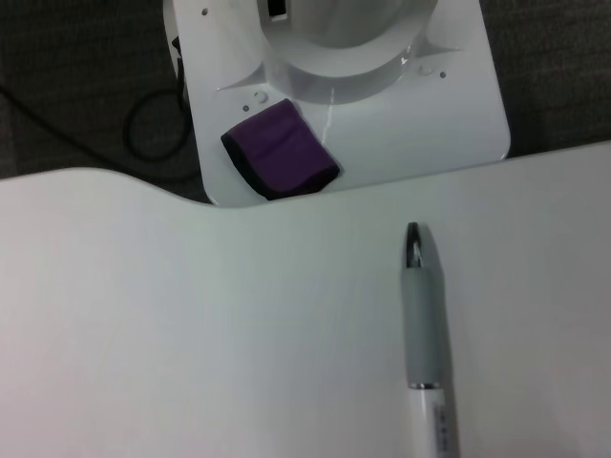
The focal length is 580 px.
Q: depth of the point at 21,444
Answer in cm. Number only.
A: 19.7
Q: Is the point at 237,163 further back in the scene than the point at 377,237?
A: Yes
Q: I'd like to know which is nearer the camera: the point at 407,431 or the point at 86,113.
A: point at 407,431
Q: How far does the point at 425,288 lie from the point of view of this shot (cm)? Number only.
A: 19.8
